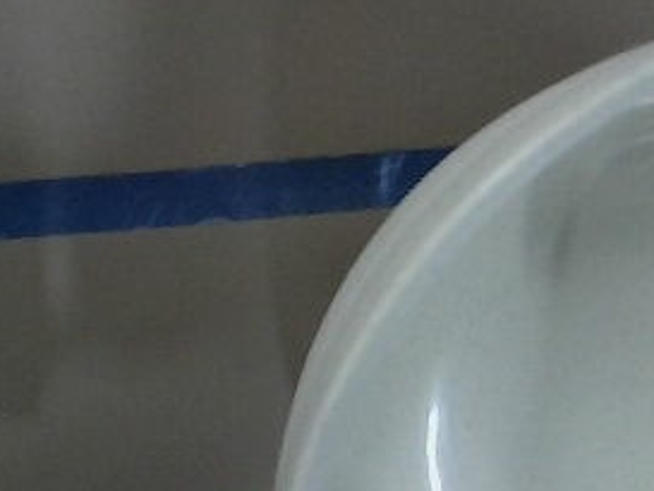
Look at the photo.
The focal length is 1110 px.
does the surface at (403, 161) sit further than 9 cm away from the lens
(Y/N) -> Y
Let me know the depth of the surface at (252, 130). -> 19.0 cm
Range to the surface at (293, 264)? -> 19.6 cm
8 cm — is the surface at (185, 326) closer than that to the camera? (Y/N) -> N
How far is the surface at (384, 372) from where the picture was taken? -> 19.1 cm
